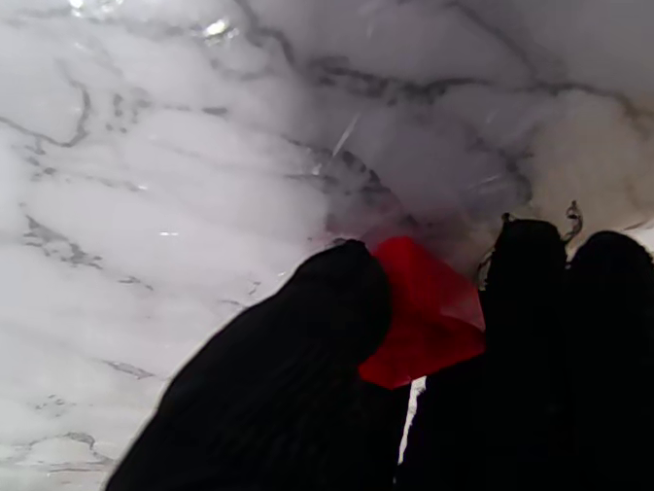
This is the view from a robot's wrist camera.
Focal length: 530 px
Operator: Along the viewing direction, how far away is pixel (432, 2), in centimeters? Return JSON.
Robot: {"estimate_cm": 8.0}
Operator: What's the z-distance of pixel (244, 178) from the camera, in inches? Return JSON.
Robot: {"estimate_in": 4.3}
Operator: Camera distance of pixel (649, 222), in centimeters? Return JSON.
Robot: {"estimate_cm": 12.3}
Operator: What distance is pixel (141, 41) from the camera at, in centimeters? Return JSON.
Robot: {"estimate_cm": 8.7}
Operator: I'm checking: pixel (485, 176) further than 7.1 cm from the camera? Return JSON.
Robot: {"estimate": true}
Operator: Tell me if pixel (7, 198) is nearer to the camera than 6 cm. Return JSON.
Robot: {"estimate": false}
